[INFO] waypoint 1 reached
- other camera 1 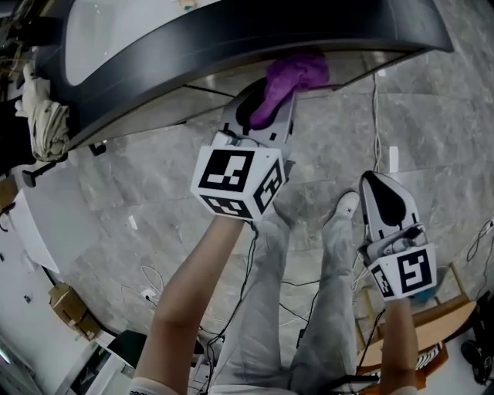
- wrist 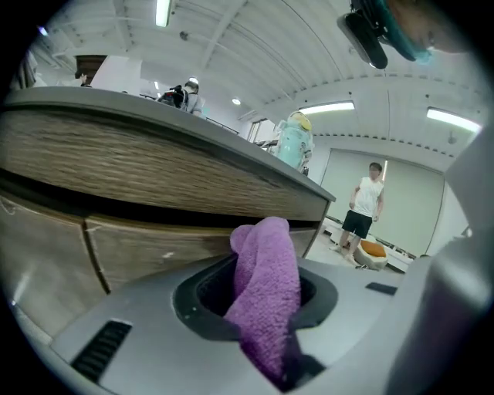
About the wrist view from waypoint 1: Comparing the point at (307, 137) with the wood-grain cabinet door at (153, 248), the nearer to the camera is the wood-grain cabinet door at (153, 248).
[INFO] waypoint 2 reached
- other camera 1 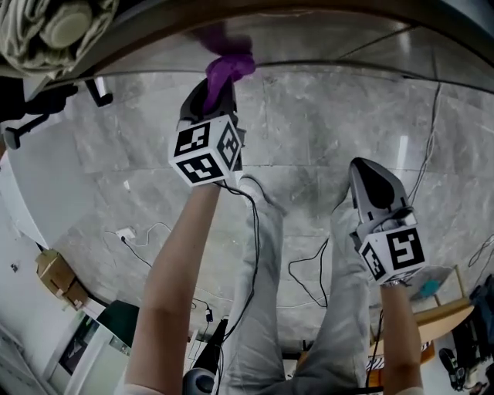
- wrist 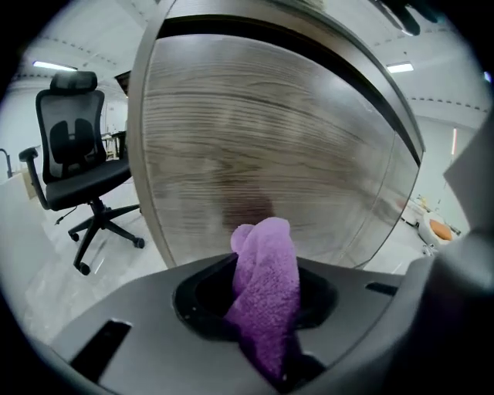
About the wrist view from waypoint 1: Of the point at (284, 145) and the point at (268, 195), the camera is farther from the point at (284, 145).
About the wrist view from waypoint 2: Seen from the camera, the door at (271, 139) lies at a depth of 98 mm.
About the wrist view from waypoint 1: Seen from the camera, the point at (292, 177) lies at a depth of 131 mm.
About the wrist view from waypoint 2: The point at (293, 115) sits 90 mm from the camera.
